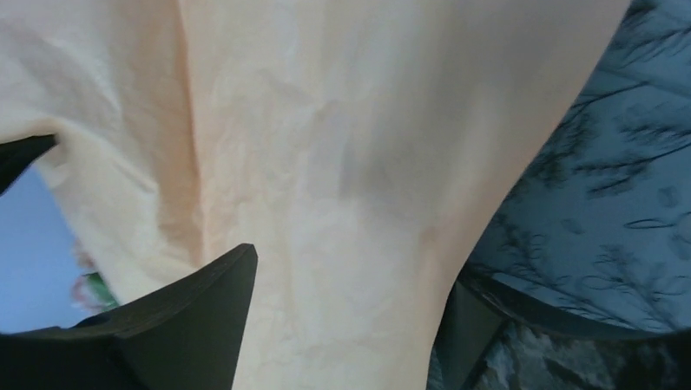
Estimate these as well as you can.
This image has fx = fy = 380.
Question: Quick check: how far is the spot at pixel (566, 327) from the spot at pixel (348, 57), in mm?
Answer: 117

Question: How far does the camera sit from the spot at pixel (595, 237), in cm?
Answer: 10.7

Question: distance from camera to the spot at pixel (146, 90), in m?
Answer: 0.243

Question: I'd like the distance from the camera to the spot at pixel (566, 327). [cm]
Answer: 6.6

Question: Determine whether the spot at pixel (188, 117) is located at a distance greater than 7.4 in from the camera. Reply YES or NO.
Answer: YES

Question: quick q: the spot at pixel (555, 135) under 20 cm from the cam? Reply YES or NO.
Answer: YES

